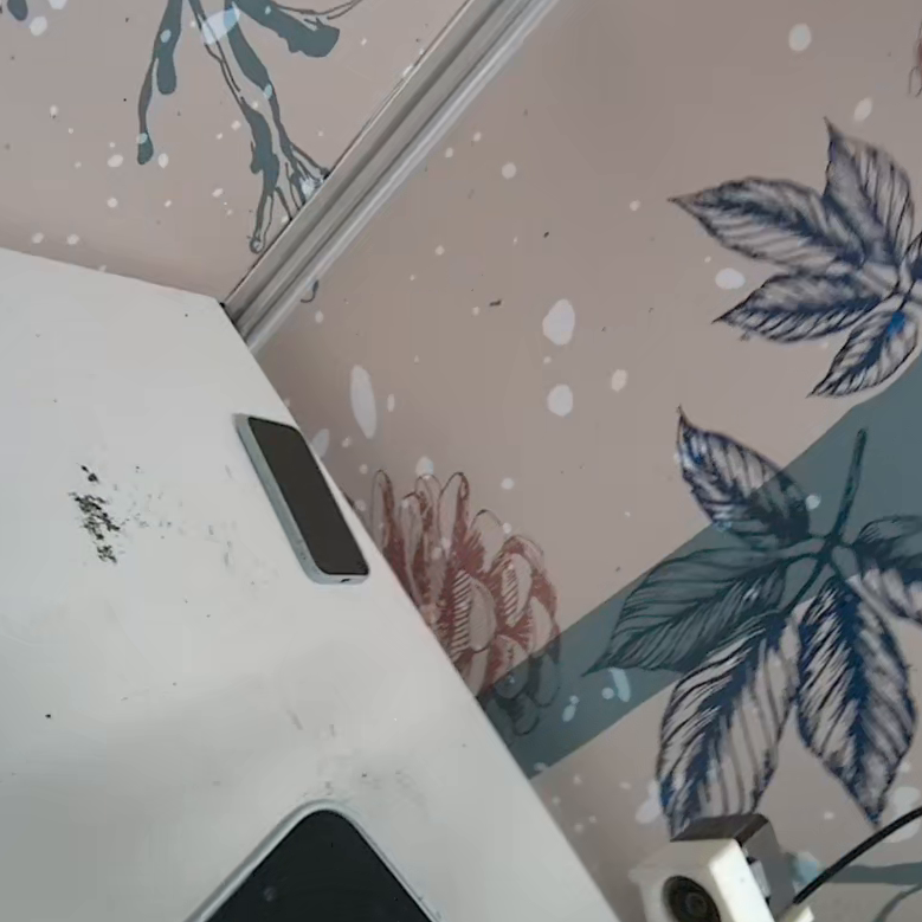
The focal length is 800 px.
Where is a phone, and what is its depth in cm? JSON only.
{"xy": [287, 468], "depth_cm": 65.4}
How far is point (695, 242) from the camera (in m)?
0.62
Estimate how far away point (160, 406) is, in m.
0.59
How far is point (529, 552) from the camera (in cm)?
71.5
